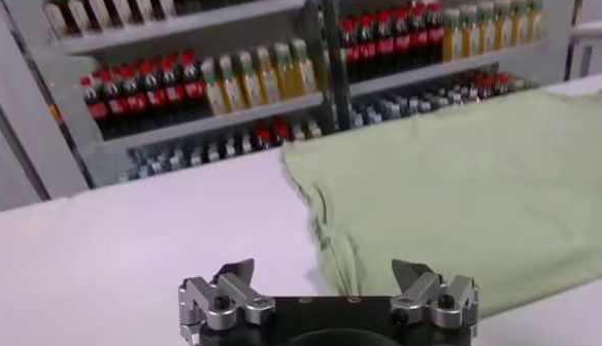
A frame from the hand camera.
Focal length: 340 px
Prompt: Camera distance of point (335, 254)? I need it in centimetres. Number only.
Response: 35.5

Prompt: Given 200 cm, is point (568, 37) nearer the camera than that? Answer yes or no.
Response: yes

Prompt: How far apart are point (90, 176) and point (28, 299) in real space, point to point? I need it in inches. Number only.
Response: 38.7

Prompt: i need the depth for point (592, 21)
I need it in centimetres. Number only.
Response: 201.4

